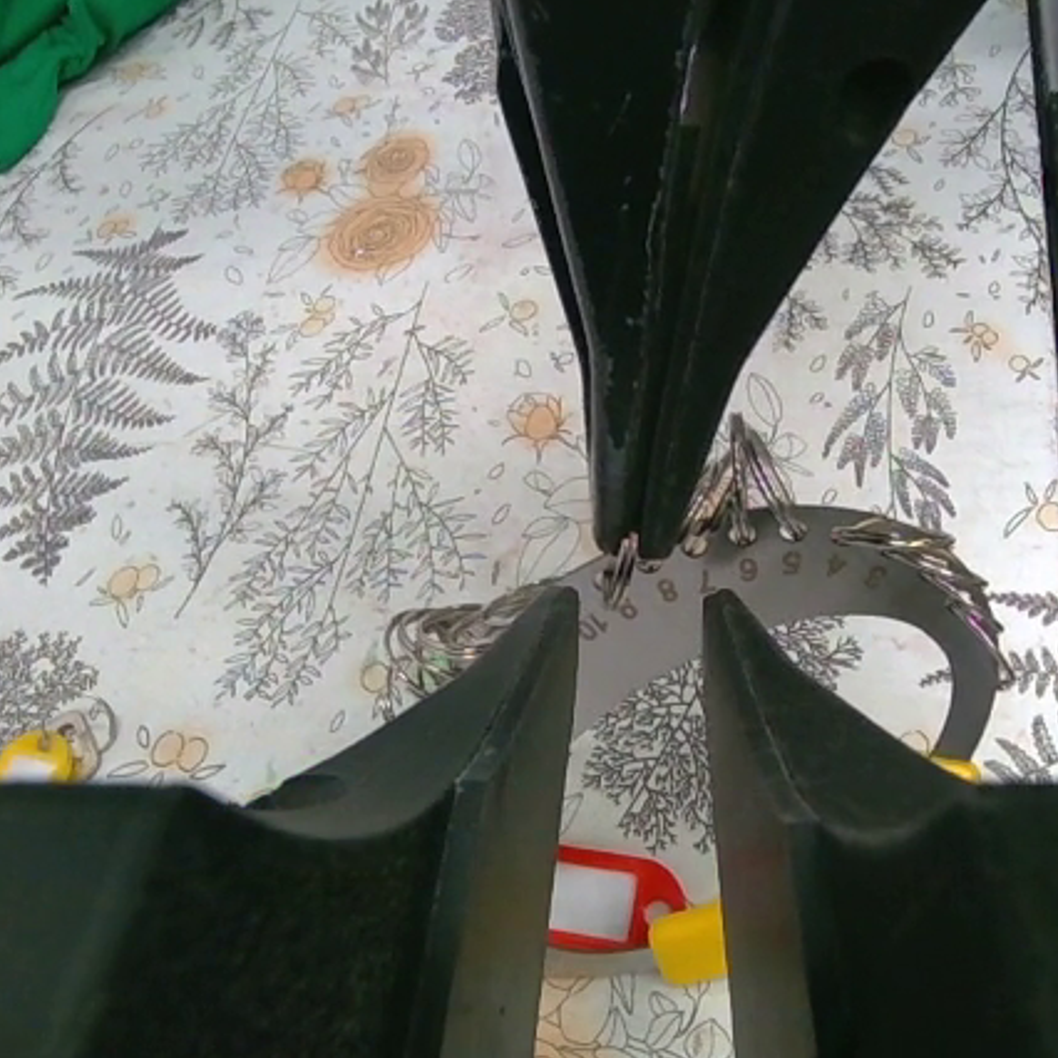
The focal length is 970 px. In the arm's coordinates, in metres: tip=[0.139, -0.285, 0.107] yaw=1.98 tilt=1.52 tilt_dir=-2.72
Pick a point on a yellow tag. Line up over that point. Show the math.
Yellow tag: at (38, 758)
Spot straight below the gripper: (649, 646)
Error right in the image ≈ -0.177 m
Error up in the image ≈ 0.019 m (measured parallel to the ground, though from here the point appears below the landing spot)
Image right, in the arm's axes = (cos(yaw), sin(yaw)) = (cos(1.98), sin(1.98)) = (-0.398, 0.917)
Image up, in the arm's axes = (-sin(yaw), cos(yaw)) = (-0.917, -0.398)
Move = error right × image right + error up × image up = -0.177 × (-0.398, 0.917) + 0.019 × (-0.917, -0.398) = (0.053, -0.170) m
Goal = tip + move = (0.139, -0.285) + (0.053, -0.170) = (0.192, -0.455) m
Distance to move = √(0.053² + (-0.170)²) = 0.178 m
Lined up already (within 0.02 m)? 0.178 ≥ 0.02, so no
